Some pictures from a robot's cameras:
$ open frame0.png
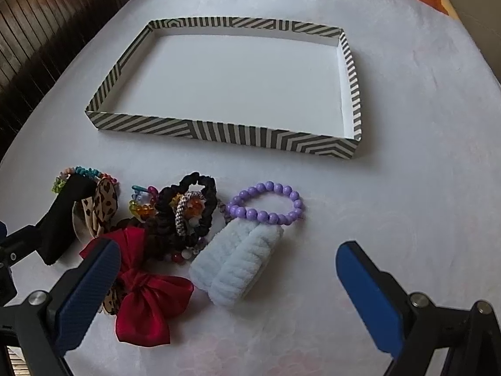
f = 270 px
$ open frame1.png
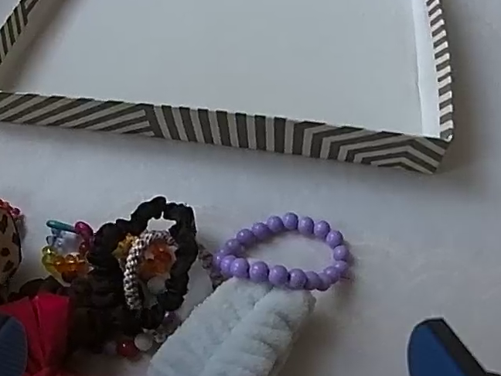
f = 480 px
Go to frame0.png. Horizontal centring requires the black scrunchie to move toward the right.
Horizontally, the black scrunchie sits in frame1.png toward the left.
